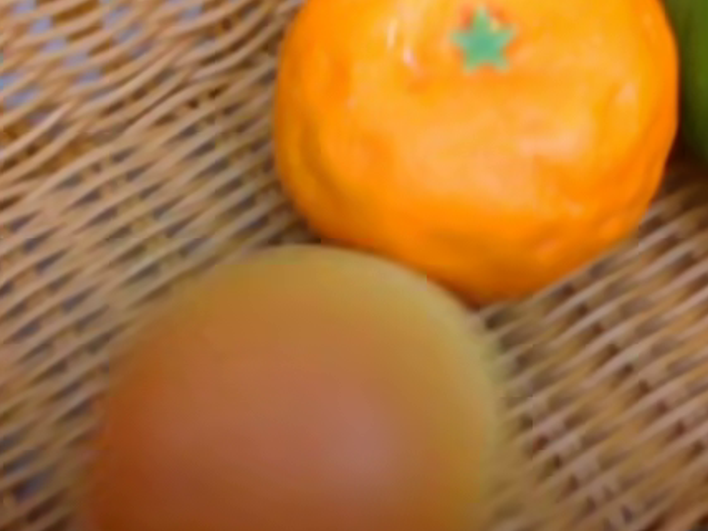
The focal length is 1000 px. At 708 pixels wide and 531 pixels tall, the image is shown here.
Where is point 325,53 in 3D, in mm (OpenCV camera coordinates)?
(-5, -40, 191)

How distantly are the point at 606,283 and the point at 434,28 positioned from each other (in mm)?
67

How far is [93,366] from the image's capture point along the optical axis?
201 mm

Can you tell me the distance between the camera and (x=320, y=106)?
0.190 meters

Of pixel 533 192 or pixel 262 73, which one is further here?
pixel 262 73

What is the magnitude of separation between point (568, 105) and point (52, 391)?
0.113m

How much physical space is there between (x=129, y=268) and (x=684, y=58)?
12.2 cm

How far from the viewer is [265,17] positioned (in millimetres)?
226

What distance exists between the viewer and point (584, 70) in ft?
0.617

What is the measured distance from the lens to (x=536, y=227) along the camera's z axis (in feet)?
0.612

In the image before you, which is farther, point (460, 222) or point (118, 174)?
point (118, 174)

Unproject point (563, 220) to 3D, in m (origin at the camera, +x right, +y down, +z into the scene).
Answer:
(0.038, -0.008, 0.188)

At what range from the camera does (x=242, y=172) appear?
217 millimetres

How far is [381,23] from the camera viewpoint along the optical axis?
7.47 inches

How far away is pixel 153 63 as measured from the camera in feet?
0.720

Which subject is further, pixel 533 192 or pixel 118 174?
pixel 118 174

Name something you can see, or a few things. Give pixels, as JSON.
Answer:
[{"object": "red-orange round fruit", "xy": [290, 457]}]

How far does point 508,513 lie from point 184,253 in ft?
0.278
